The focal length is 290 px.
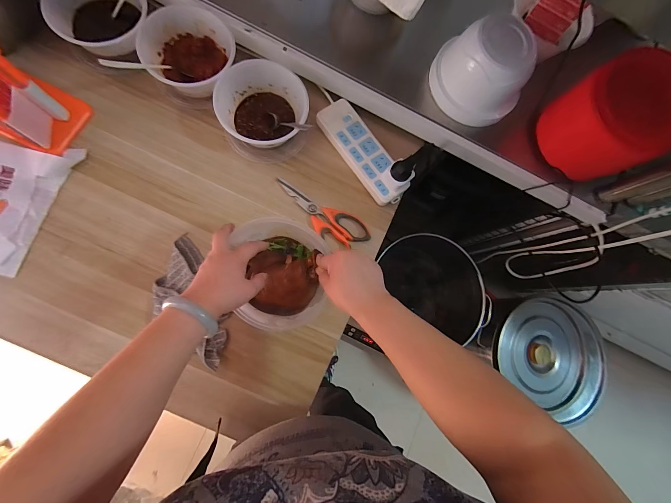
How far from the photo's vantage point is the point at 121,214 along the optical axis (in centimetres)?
53.3

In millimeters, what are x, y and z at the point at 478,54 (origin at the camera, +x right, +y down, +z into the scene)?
(254, -350, 516)

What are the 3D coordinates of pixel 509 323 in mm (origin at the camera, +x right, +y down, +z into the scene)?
(568, 234, 946)

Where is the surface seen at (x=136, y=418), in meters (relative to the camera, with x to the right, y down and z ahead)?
(-0.176, 0.148, 0.258)

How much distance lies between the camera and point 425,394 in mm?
294

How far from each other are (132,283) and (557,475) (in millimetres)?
623

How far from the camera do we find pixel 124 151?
54.6 cm

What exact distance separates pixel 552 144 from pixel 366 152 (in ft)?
1.245

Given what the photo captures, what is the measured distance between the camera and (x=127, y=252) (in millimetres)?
527

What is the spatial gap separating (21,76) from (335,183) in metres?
0.512

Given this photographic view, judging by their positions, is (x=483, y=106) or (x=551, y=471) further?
(x=483, y=106)

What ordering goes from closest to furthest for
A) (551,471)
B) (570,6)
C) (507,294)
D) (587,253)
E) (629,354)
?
(551,471) < (570,6) < (587,253) < (507,294) < (629,354)

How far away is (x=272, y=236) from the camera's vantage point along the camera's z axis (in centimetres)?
49.0

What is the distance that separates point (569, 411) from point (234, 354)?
1099 mm

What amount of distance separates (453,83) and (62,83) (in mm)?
758

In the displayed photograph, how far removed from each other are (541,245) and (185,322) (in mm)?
899

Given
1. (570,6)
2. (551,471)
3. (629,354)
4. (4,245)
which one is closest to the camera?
(551,471)

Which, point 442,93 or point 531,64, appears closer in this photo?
point 531,64

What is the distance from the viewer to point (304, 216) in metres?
0.576

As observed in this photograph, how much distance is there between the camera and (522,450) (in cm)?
23.5

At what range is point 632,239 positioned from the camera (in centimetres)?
67.9

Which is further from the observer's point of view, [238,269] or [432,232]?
[432,232]

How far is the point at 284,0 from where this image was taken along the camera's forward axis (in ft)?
2.430
